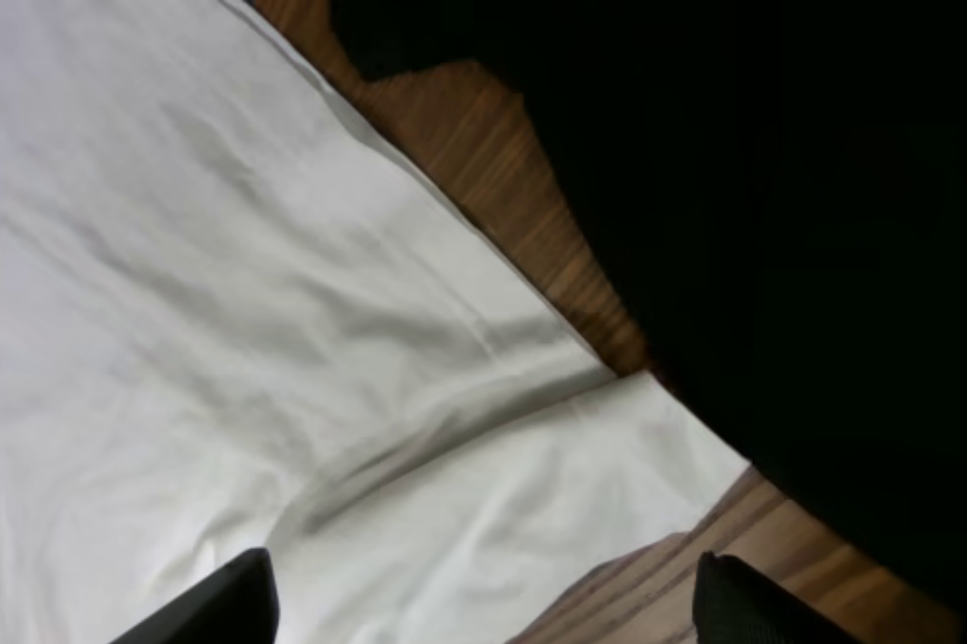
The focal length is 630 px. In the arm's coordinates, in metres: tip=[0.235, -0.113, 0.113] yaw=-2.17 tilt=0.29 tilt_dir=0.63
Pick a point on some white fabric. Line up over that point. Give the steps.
White fabric: pixel (221, 352)
Where the gripper would land: (605, 335)
Error right in the image ≈ -0.156 m
Error up in the image ≈ -0.023 m
Image right, in the arm's axes = (cos(yaw), sin(yaw)) = (cos(-2.17), sin(-2.17)) = (-0.564, -0.826)
Image up, in the arm's axes = (-sin(yaw), cos(yaw)) = (0.826, -0.564)
Move = error right × image right + error up × image up = -0.156 × (-0.564, -0.826) + (-0.023) × (0.826, -0.564) = (0.069, 0.142) m
New position = tip + move = (0.235, -0.113) + (0.069, 0.142) = (0.304, 0.029) m
Length of the move = √(0.069² + 0.142²) = 0.158 m
Lined up before moving (within 0.02 m)? 0.158 ≥ 0.02, so no
